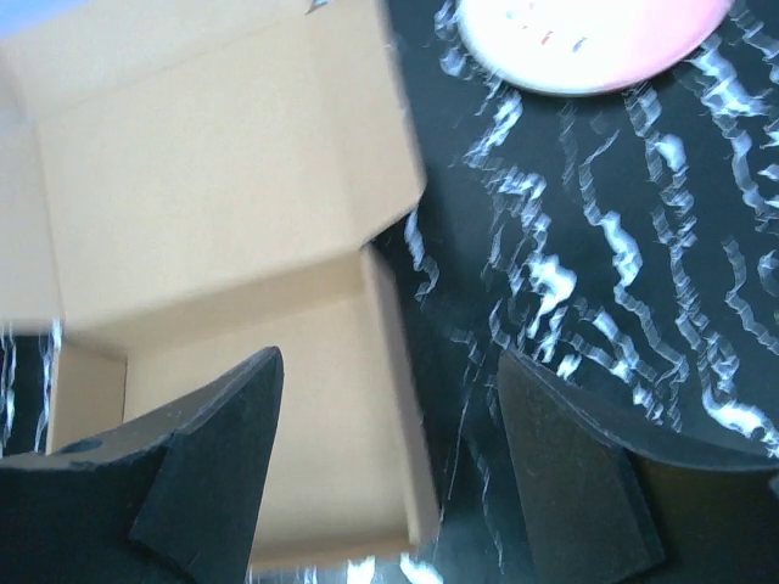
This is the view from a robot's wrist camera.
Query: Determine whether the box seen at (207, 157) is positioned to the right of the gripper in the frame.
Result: No
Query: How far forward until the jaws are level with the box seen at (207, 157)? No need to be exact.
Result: About 0.23 m
